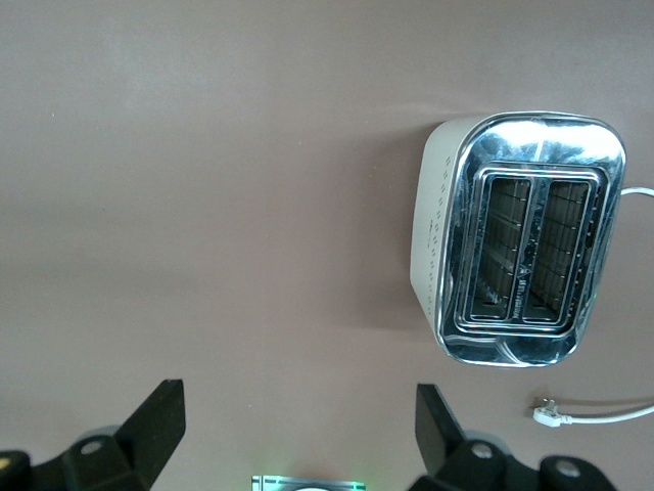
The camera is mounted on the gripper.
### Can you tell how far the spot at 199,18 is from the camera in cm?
approximately 48.3cm

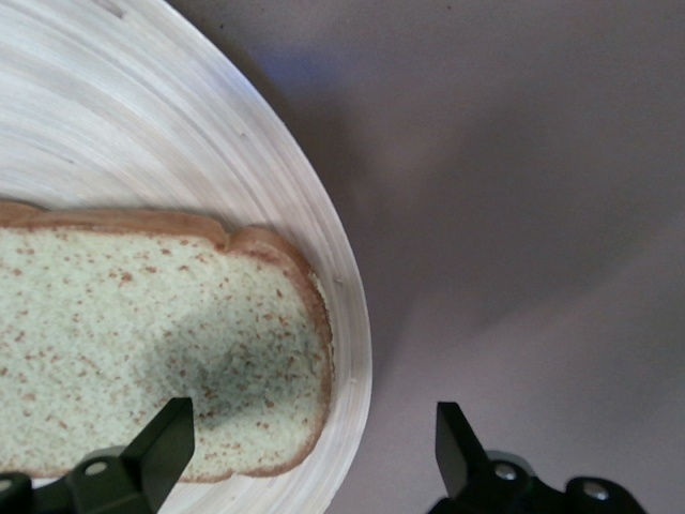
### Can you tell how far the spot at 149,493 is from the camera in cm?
approximately 11.5cm

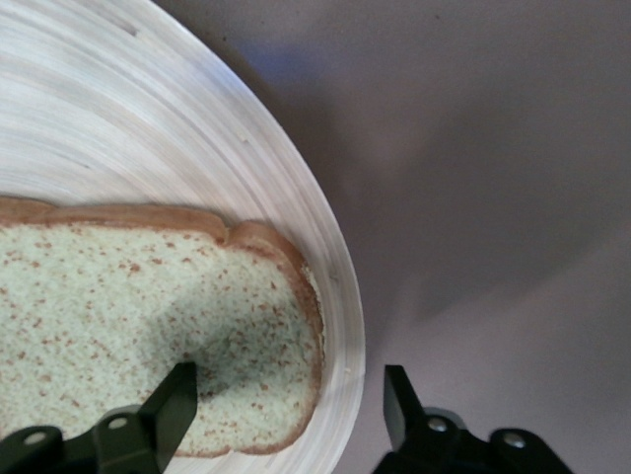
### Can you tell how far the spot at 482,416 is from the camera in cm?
approximately 22.3cm

